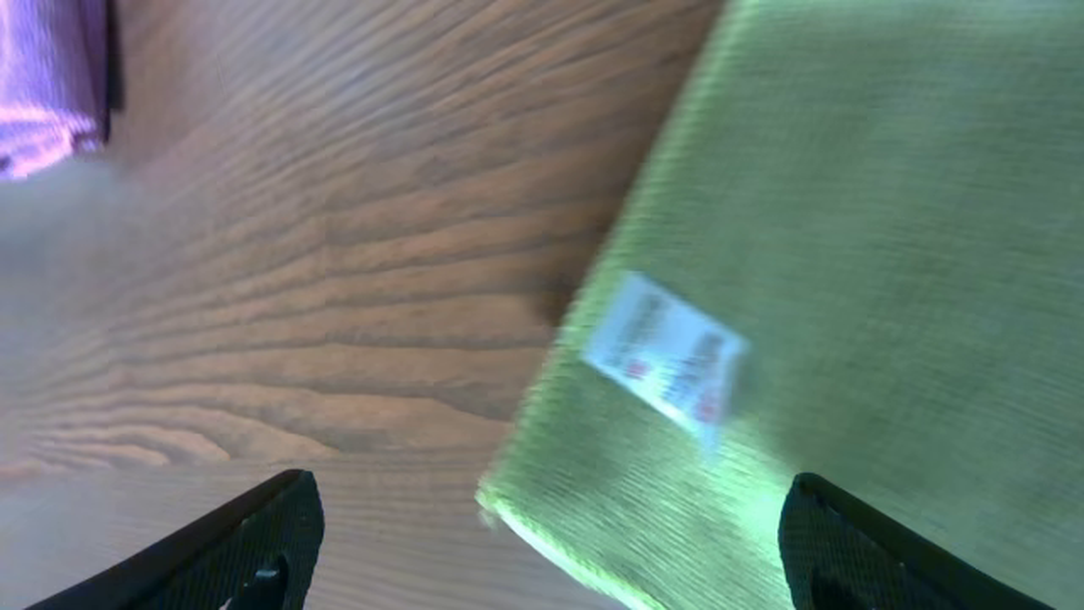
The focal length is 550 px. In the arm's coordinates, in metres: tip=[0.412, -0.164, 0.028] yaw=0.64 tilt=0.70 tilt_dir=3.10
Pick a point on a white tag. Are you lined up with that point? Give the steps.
White tag: pixel (666, 353)
Spot straight below the gripper: (612, 459)
Offset right in the image: about 0.010 m
Offset up in the image: about 0.024 m
Image right, in the arm's axes = (cos(yaw), sin(yaw)) = (cos(0.64), sin(0.64)) = (0.802, 0.597)
Image up, in the arm's axes = (-sin(yaw), cos(yaw)) = (-0.597, 0.802)
Move = offset right * image right + offset up * image up = 0.010 * (0.802, 0.597) + 0.024 * (-0.597, 0.802) = (-0.006, 0.025) m
New position = tip + move = (0.412, -0.164) + (-0.006, 0.025) = (0.406, -0.139) m
Length of the move = sqrt((-0.006)^2 + 0.025^2) = 0.026 m
Lined up (within 0.02 m)? 0.026 >= 0.02, so no
